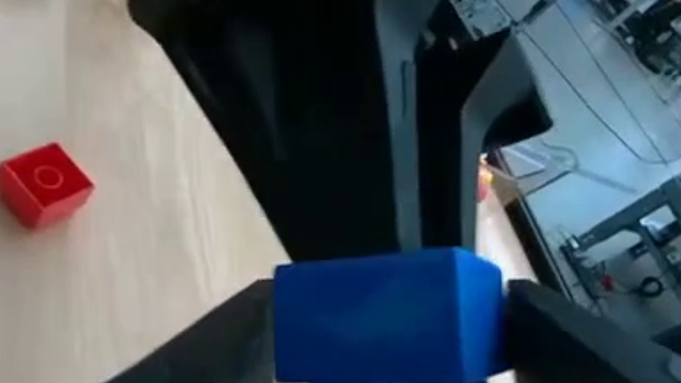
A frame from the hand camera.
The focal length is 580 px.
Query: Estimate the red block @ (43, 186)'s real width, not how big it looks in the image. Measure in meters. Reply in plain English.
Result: 0.037 meters or so.
